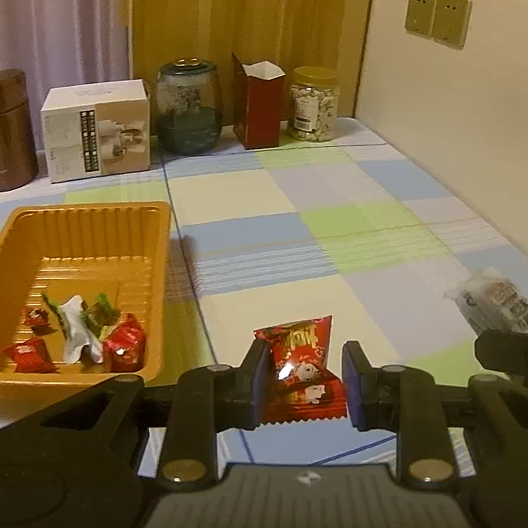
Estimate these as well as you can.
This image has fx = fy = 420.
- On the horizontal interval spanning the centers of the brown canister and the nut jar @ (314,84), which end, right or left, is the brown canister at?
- left
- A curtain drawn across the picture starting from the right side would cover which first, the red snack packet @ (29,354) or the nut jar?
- the nut jar
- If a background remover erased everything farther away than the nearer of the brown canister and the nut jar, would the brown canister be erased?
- no
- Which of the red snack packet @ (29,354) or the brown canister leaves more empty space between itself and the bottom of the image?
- the brown canister
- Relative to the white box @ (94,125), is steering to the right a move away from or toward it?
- away from
